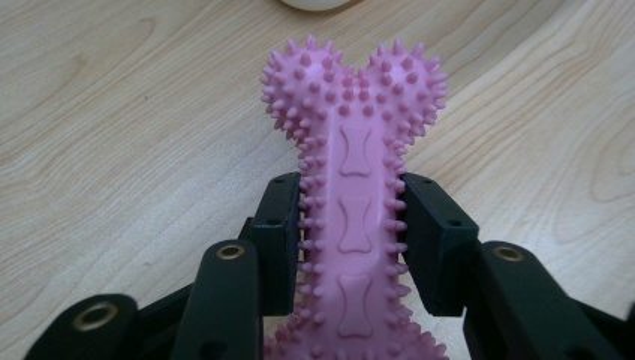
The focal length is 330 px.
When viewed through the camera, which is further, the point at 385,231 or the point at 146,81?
the point at 146,81

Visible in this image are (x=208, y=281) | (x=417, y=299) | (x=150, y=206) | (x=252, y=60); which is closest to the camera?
(x=208, y=281)

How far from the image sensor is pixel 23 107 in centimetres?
16.0

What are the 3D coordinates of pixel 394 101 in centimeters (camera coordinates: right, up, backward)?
(2.2, 2.3, -9.3)

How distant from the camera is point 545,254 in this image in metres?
0.14

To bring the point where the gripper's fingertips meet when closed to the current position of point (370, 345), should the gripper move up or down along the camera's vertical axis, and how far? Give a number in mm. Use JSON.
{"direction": "down", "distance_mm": 32}

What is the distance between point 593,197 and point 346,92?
5.59 inches

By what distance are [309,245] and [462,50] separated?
0.499 ft

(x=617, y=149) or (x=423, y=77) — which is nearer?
(x=423, y=77)

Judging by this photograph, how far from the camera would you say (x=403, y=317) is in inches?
3.14

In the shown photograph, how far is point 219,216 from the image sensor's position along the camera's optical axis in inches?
5.81

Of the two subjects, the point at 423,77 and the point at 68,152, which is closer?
the point at 423,77

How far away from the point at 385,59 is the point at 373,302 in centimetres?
6.7

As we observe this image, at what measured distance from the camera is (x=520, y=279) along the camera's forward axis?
6.1 centimetres

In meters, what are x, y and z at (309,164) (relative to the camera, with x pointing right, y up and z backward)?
(-0.002, 0.004, -0.090)

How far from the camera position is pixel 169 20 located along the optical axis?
7.02 inches

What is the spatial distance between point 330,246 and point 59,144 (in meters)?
0.15

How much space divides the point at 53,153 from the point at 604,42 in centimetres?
29.5

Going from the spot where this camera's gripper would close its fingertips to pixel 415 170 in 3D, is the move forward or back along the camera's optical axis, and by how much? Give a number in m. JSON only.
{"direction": "forward", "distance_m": 0.043}

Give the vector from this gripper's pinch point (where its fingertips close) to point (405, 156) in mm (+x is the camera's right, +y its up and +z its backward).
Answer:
(33, 19, -45)

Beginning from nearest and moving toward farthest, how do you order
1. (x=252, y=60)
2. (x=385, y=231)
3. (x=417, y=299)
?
(x=385, y=231) < (x=417, y=299) < (x=252, y=60)

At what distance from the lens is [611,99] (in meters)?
0.17

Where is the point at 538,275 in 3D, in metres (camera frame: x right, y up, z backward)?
(0.043, -0.018, -0.063)

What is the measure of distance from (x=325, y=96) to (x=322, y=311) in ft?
0.19

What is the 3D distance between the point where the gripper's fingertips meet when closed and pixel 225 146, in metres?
0.07

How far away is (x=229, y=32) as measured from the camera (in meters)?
0.18

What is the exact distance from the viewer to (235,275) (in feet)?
0.21
